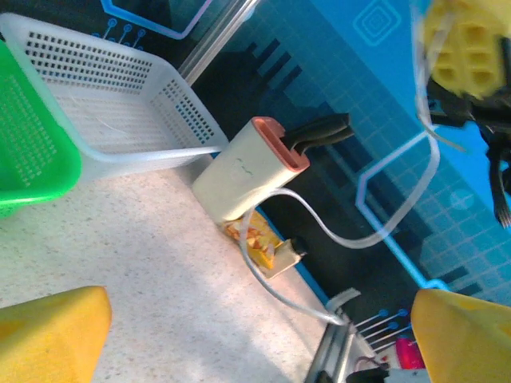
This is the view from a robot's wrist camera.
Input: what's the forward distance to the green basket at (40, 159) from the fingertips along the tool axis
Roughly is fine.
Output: Approximately 282 mm.
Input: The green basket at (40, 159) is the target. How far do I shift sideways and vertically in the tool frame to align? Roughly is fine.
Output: Left by 271 mm; down by 64 mm.
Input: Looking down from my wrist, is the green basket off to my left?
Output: Yes.
